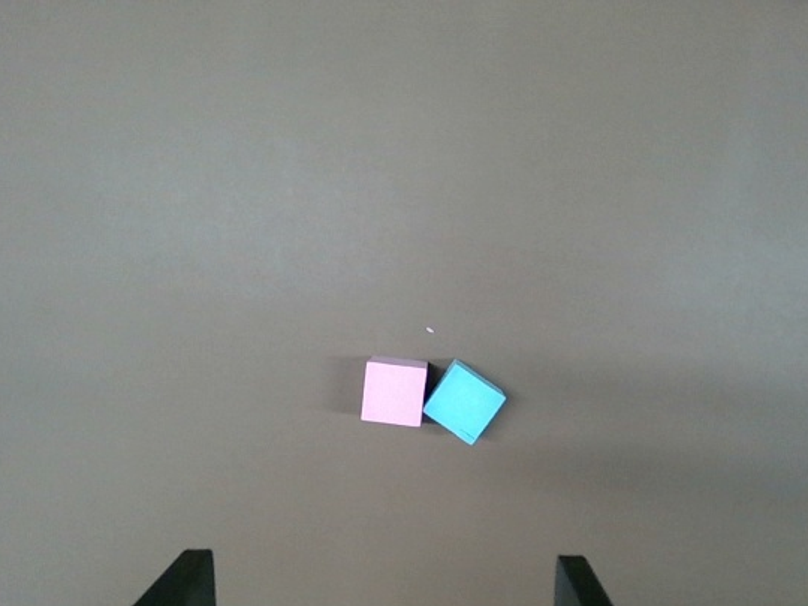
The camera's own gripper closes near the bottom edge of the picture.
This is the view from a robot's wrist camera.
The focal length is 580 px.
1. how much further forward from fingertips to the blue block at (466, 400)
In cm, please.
41 centimeters
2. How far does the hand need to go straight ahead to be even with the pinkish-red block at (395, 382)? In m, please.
0.41 meters
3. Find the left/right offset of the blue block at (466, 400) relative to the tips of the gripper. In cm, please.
Right by 5 centimeters
